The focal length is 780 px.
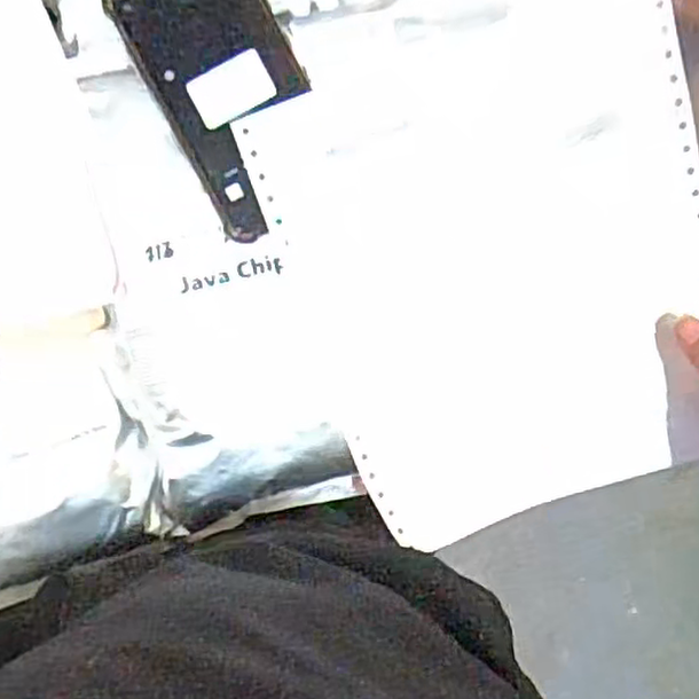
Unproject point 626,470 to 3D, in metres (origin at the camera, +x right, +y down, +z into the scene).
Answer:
(0.170, 0.075, 0.477)

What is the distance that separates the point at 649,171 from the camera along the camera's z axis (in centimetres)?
44.9

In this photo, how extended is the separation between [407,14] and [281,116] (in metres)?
0.09

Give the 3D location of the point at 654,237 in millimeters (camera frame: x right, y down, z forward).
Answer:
(176, -64, 456)

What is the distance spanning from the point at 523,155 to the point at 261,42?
0.16 metres

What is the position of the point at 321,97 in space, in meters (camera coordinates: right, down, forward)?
(-0.016, -0.138, 0.440)

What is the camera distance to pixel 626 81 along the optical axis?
436 mm

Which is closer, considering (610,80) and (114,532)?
(610,80)

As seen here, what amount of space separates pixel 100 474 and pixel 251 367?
11.8 centimetres

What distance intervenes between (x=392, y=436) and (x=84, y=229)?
217 mm

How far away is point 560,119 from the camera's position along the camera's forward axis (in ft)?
1.46

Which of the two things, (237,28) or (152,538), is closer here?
(237,28)

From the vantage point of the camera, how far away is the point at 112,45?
446mm

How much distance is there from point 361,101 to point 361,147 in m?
0.03

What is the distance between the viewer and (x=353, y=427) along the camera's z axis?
0.48 m

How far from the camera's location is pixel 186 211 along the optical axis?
443mm

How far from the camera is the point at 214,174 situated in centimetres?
43.8

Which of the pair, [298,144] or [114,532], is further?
[114,532]

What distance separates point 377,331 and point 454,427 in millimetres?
77

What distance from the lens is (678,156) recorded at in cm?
44.4

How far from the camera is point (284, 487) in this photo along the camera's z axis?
48.1 cm
